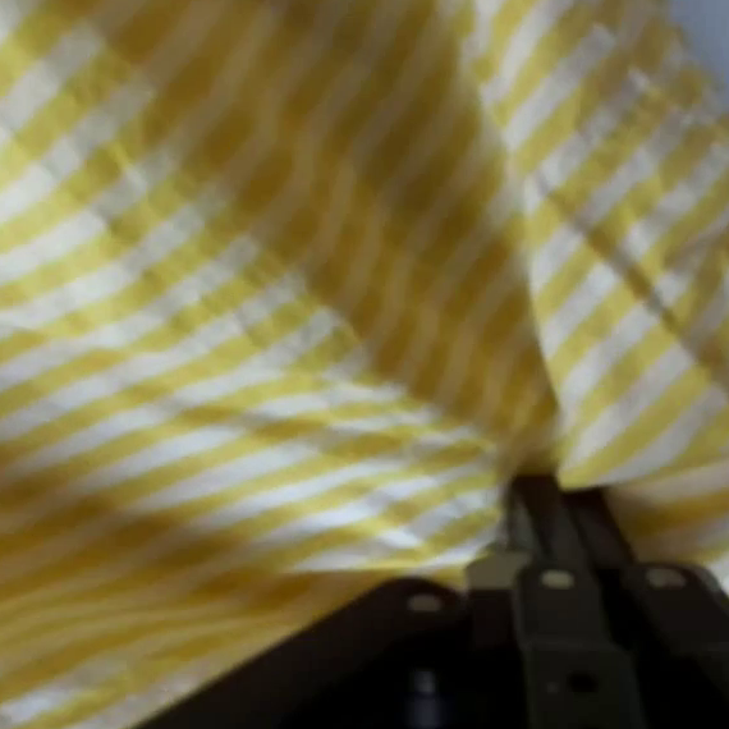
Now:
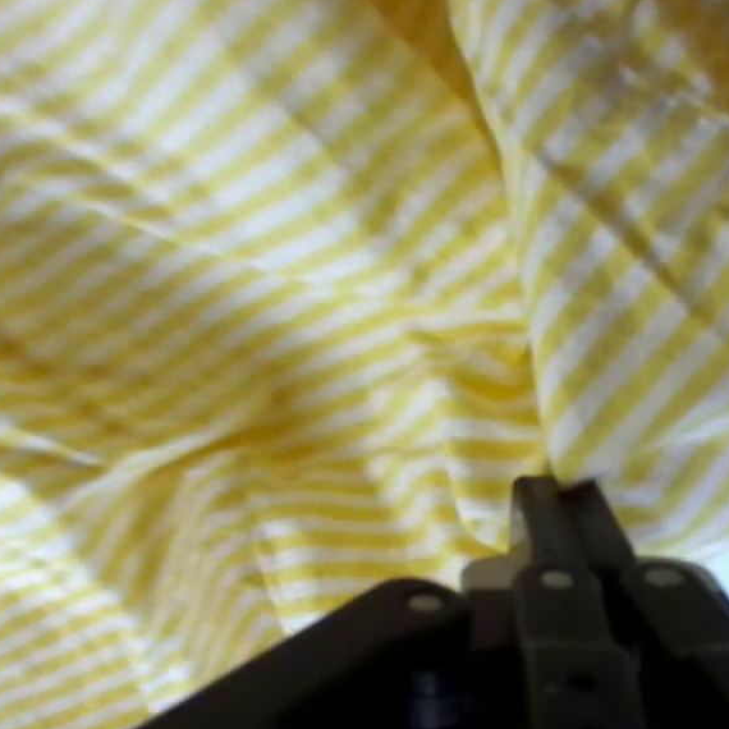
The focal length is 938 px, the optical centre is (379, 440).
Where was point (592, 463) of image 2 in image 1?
moved
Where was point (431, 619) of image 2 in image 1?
on the gripper
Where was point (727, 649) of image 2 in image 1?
on the gripper
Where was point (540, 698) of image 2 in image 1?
on the gripper
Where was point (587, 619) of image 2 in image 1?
on the gripper
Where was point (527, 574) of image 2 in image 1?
on the gripper
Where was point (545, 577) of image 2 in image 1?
on the gripper
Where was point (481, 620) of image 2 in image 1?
on the gripper
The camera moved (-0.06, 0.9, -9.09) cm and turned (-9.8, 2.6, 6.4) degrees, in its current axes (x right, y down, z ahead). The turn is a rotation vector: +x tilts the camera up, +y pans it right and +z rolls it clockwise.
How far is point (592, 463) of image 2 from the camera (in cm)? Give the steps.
Same point in image 1: it moved, so can't triangulate
Estimated depth ~ 15.8 cm
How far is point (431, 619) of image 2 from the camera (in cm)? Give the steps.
Same point in image 1: it moves with the camera, so can't triangulate
Estimated depth ~ 11.6 cm
